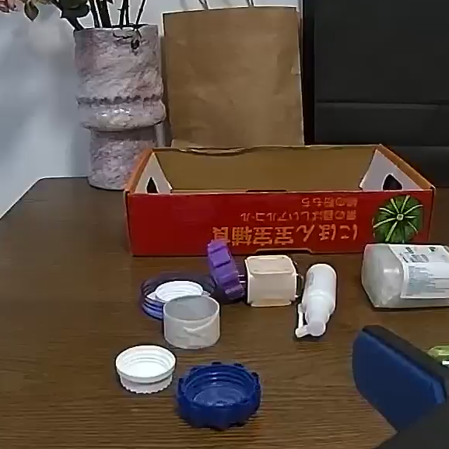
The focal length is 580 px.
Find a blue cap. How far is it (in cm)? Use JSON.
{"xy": [218, 394], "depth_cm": 35.9}
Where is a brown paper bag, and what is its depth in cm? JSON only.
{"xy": [231, 63], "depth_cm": 86.0}
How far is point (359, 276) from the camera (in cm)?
54.7
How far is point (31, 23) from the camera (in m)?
0.926
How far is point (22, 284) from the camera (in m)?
0.563
